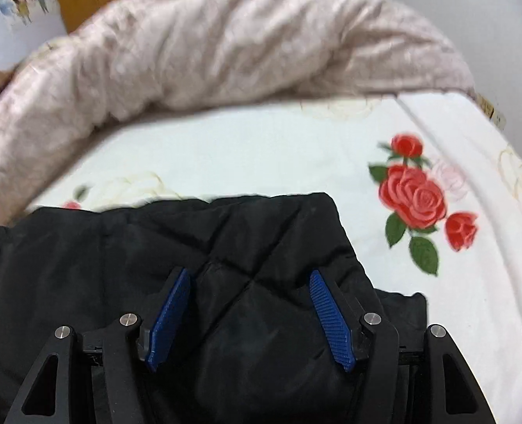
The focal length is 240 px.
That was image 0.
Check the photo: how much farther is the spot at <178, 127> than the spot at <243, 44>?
around 8.1 cm

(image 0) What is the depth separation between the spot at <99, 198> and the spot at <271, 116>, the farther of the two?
around 5.9 cm

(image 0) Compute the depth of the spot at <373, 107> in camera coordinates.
around 33.9 cm

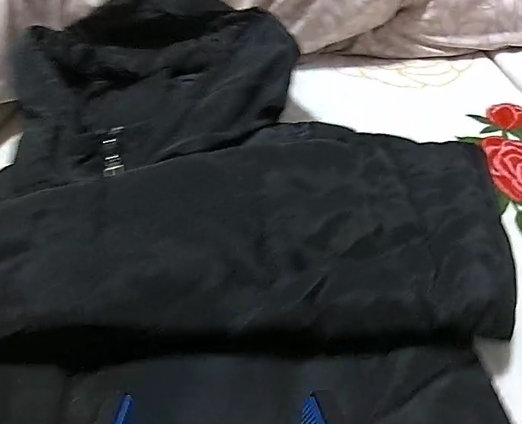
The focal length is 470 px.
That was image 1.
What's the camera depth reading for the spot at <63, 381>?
around 25.2 cm

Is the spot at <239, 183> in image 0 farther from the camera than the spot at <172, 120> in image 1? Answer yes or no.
no

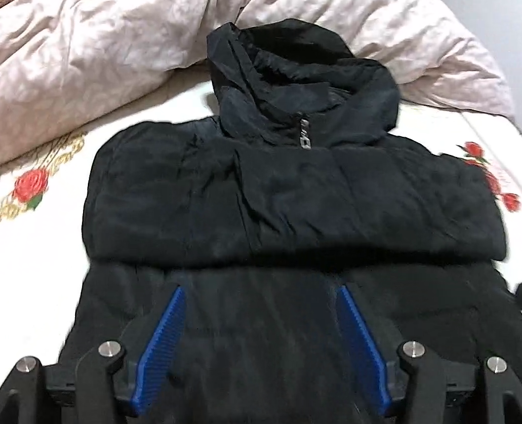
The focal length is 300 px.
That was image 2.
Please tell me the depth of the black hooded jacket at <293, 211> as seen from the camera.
around 27.6 cm

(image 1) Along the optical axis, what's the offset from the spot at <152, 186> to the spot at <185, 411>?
around -6.1 cm

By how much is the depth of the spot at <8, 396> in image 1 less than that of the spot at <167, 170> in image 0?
7.9 cm

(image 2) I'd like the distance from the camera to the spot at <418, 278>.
around 27.6 cm

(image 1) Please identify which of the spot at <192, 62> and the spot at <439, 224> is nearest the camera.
the spot at <439, 224>

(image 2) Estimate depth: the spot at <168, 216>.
around 27.0 cm

